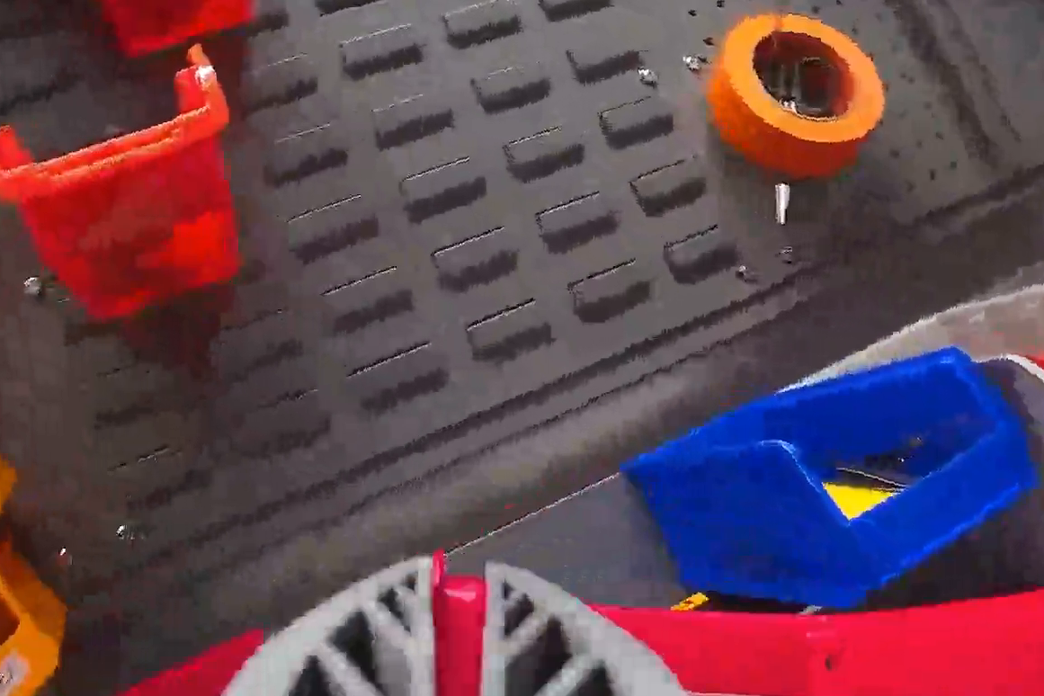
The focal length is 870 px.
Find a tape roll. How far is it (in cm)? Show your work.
Location: (800, 143)
Opposite edges: (719, 47), (864, 139)
Size in pixels = √((864 - 719)² + (139 - 47)²) = 172 px
Physical size ≈ 11.1 cm
Distance = focal length · physical size / size in pixels = 870 · 11.1 / 172 = 56.1 cm
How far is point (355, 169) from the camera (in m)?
0.54
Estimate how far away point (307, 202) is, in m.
0.53
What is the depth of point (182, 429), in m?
0.49
